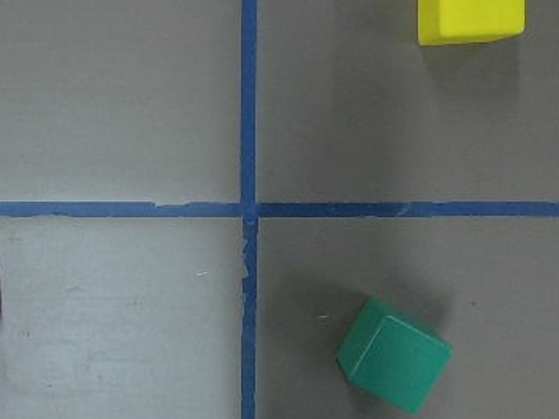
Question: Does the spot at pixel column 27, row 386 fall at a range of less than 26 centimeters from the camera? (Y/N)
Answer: N

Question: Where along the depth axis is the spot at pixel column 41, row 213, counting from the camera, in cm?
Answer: 47.1 centimeters

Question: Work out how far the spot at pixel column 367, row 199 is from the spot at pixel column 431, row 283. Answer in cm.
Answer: 7.3 centimeters

